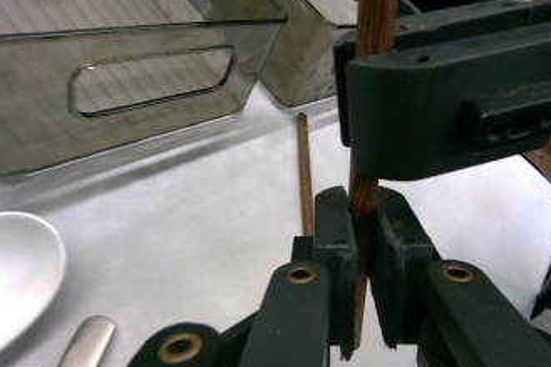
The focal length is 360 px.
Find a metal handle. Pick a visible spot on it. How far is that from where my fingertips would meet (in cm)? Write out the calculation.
Where the fingertips would meet: pixel (359, 212), depth ≈ 11.2 cm
Metal handle: pixel (81, 349), depth ≈ 13.7 cm
Forward = object depth − fingertip depth = 13.7 − 11.2 = 2.5 cm
Right of the fingertips ≈ -10.4 cm
Down from the fingertips ≈ 5.4 cm
Distance = √(forward² + right² + down²) = √(2.5² + (-10.4)² + 5.4²) = 12.0 cm
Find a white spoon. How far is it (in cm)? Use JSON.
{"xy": [5, 273], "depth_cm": 13.3}
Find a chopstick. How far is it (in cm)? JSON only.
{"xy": [360, 195], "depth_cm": 8.5}
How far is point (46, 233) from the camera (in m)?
0.136
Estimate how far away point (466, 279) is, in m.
0.065
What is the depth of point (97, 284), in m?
0.155
